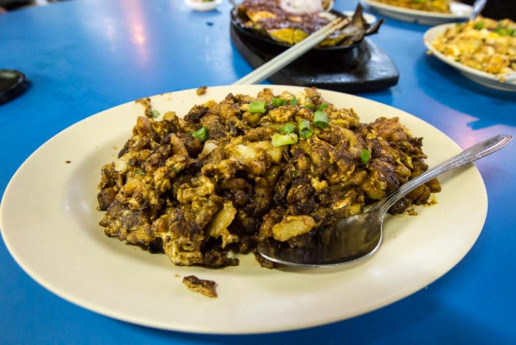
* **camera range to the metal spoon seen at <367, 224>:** 0.242 meters
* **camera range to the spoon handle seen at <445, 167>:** 0.256 meters
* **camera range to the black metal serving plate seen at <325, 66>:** 0.459 meters
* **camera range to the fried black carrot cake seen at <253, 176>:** 0.245 meters
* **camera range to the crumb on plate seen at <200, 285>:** 0.200 meters
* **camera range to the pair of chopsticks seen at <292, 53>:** 0.404 meters
